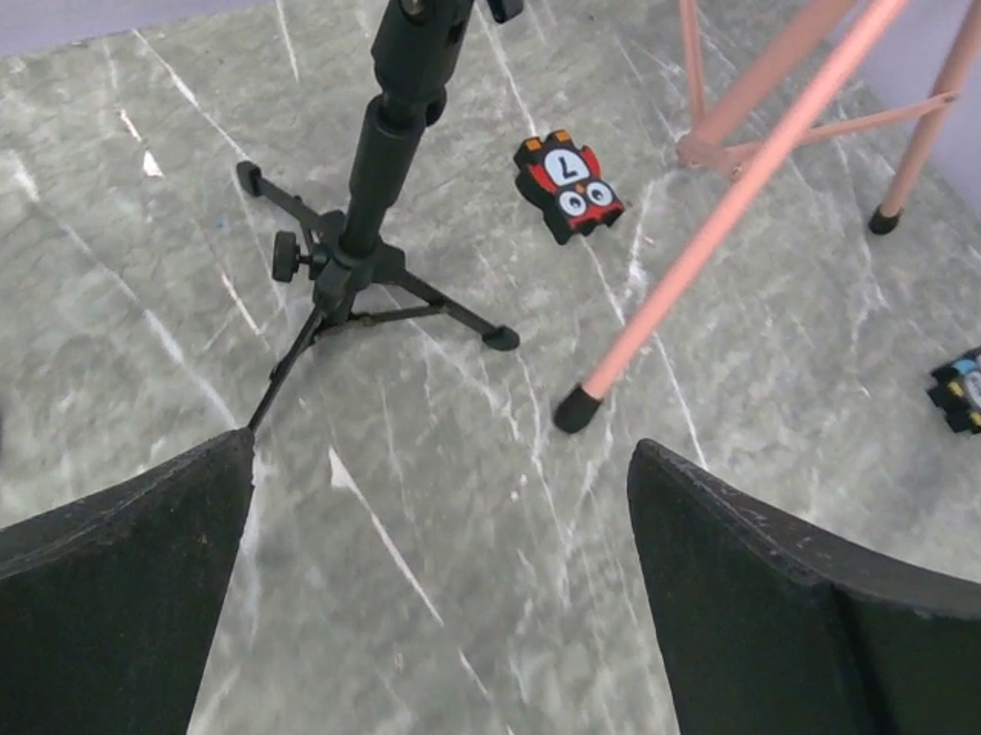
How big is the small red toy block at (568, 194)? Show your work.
True span ≈ 7.0 cm
Edge pixels: (537, 137), (590, 232)
Apparent span = √((590 − 537)² + (232 − 137)²) = 109 px
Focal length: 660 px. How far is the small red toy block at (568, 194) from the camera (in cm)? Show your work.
Depth = focal length × true span / apparent span = 660 × 7.0 / 109 = 42.4 cm
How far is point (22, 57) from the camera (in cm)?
35.3
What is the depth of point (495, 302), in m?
0.390
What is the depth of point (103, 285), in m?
0.322
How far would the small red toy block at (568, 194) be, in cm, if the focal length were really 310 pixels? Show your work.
Depth = focal length × true span / apparent span = 310 × 7.0 / 109 = 19.9 cm
